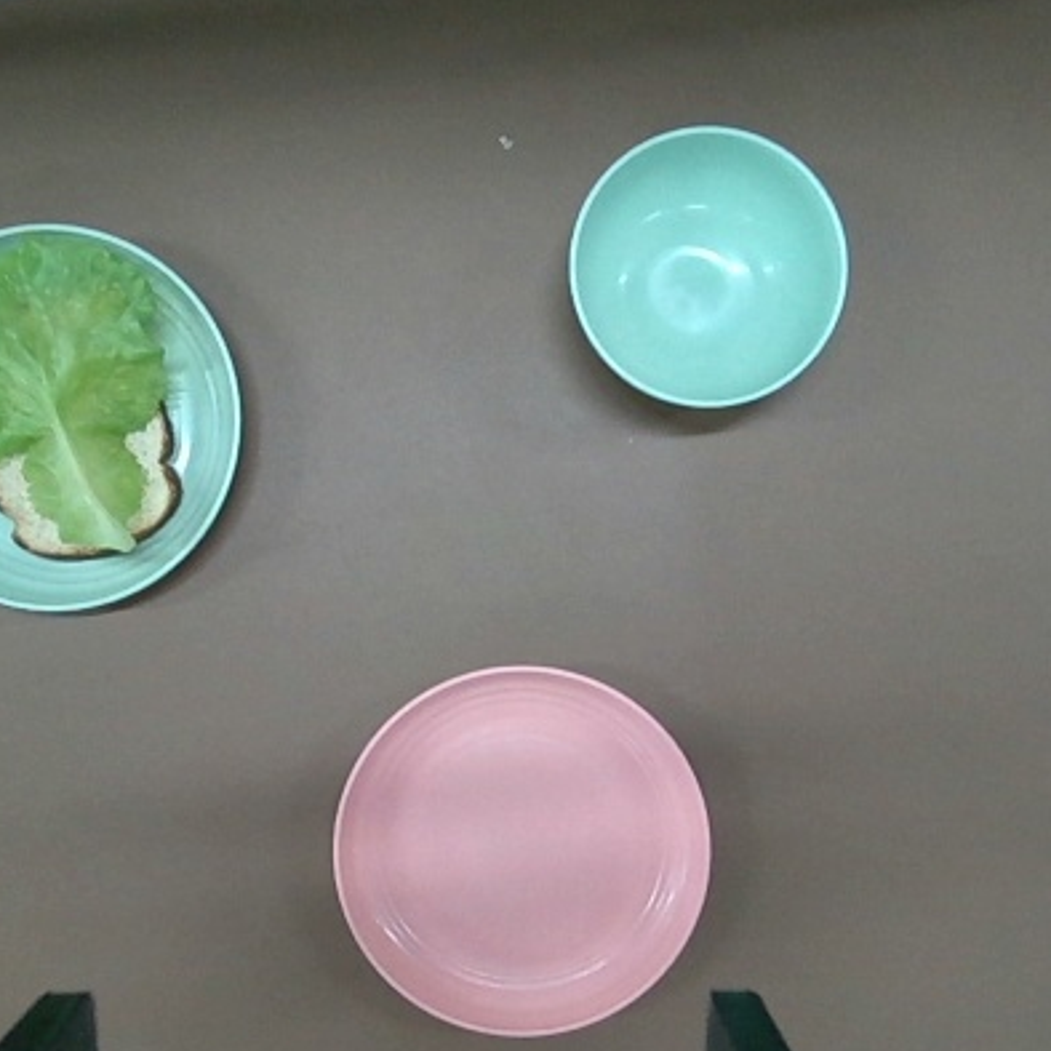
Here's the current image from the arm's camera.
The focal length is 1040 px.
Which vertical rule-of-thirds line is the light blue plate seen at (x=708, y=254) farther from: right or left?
Left.
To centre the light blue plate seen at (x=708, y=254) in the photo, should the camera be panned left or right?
Right.
